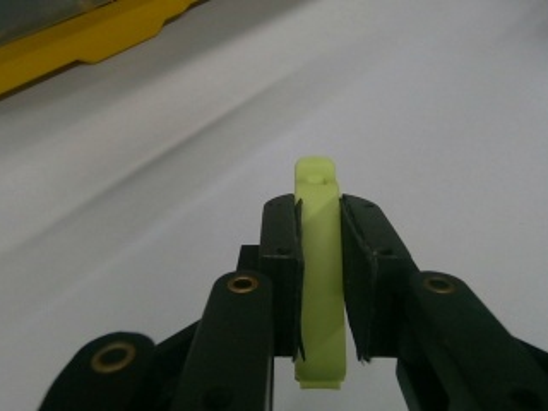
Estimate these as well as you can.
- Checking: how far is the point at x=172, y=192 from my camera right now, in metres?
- Maybe 0.200 metres.
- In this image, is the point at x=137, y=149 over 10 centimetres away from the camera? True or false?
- True.
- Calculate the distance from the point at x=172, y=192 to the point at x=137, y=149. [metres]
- 0.036 metres
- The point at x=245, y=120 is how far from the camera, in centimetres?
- Approximately 22.8 centimetres.
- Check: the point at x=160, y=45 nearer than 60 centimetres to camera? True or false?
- True.
